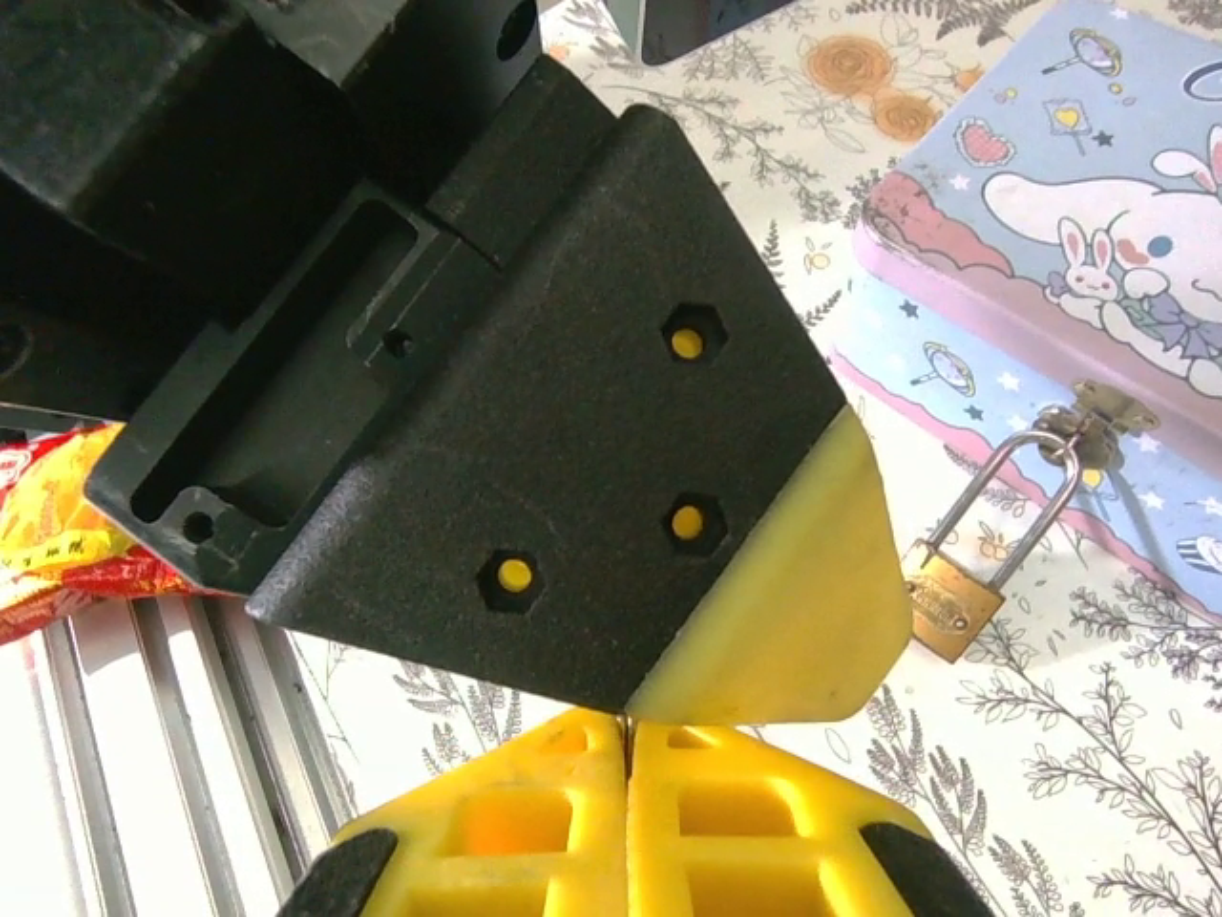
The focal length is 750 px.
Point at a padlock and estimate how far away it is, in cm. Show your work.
Pixel: (951, 602)
Endpoints: (955, 503), (1024, 559)
Span in the image = sqrt((1024 - 955)**2 + (559 - 503)**2) = 89 px
True span ~ 2.5 cm
Depth = focal length * true span / span in the image = 750 * 2.5 / 89 = 21.1 cm
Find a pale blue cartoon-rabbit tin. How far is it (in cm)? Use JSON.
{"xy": [1041, 243], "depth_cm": 20.6}
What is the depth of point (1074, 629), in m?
0.233
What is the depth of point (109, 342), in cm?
6.5
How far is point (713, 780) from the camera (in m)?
0.071
